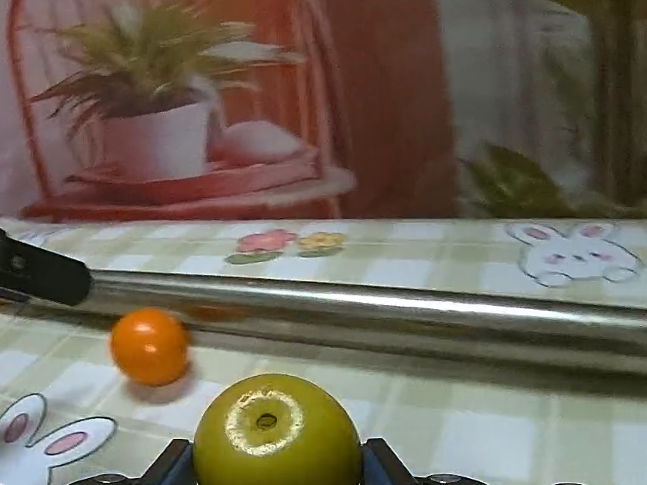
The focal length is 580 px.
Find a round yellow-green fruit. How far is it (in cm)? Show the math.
Pixel: (276, 448)
Edge pixels: (193, 458), (360, 458)
Span in the image = 360 − 193 = 167 px
Physical span ≈ 3.9 cm
Distance from the camera = focal length × physical span / span in the image = 580 × 3.9 / 167 = 13.5 cm
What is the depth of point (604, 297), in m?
0.26
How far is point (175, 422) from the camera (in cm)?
24.7
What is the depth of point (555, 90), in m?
0.47
